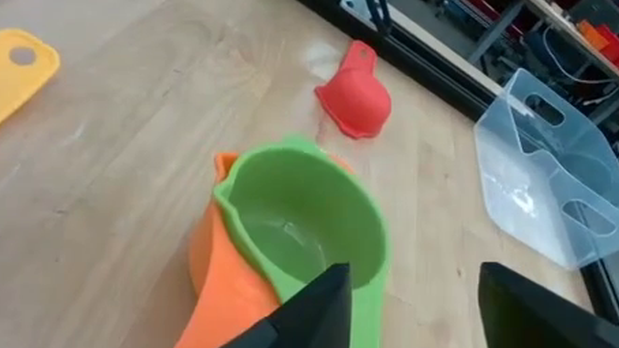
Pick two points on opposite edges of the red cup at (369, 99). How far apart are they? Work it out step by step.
True span: about 5.4 cm
Edge pixels: (335, 73), (389, 115)
Span in pixels = sqrt((389 - 335)^2 + (115 - 73)^2) = 68 px
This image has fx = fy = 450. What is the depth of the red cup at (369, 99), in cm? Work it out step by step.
Distance = focal length * true span / span in pixels = 450 * 5.4 / 68 = 35.7 cm
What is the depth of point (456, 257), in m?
0.325
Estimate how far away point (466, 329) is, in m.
0.283
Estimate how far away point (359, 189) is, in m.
0.212
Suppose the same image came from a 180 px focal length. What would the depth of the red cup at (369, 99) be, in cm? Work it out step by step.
Distance = focal length * true span / span in pixels = 180 * 5.4 / 68 = 14.3 cm
